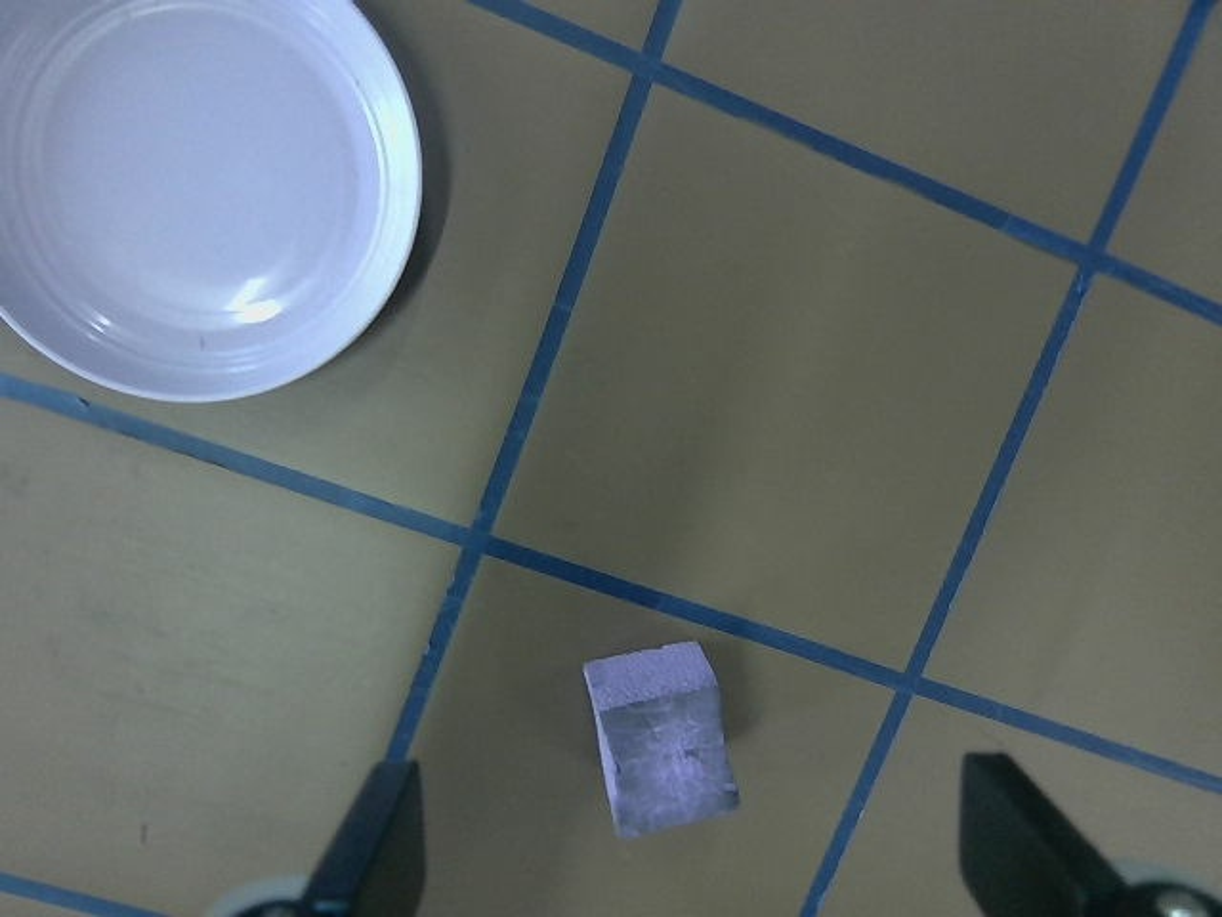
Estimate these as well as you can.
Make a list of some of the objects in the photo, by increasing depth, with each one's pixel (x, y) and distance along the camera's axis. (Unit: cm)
white plate: [201, 199], 39.4 cm
purple block: [665, 763], 39.5 cm

